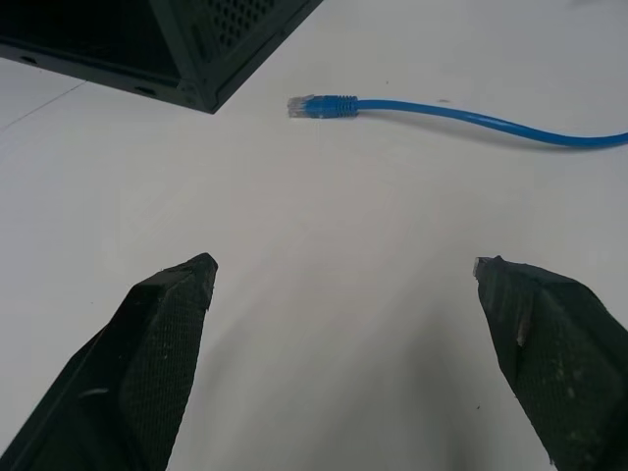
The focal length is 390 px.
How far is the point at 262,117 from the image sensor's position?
23.9cm

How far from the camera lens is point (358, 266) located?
167 mm

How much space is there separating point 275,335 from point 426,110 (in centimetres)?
13.8

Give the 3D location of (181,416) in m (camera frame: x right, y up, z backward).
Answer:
(-0.027, -0.036, -0.078)

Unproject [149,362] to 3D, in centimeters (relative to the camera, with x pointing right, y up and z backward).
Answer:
(-2.8, -2.1, -6.5)

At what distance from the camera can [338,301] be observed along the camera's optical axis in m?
0.16

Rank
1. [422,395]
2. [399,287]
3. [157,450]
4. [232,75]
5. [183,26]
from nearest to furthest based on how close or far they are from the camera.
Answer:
1. [157,450]
2. [422,395]
3. [399,287]
4. [183,26]
5. [232,75]

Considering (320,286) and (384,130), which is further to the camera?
(384,130)

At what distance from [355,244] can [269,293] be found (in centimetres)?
4.4

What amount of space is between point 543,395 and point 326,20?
308mm

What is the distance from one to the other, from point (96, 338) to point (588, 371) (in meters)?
0.08

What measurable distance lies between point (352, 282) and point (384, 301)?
16 mm

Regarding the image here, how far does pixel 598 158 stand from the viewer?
0.19 meters

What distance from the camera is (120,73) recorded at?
0.26 m

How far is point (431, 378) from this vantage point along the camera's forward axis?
5.26 inches

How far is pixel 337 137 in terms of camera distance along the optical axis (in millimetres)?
217

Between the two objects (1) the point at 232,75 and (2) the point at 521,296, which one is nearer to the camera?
(2) the point at 521,296

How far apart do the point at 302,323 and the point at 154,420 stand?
0.09m

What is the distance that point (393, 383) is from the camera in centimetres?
13.7

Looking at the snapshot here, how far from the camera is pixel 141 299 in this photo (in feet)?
0.24

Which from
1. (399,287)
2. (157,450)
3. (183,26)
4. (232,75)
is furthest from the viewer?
(232,75)

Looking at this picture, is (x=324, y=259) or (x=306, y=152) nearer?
(x=324, y=259)

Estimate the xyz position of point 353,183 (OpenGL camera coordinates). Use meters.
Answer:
(0.020, 0.027, -0.195)
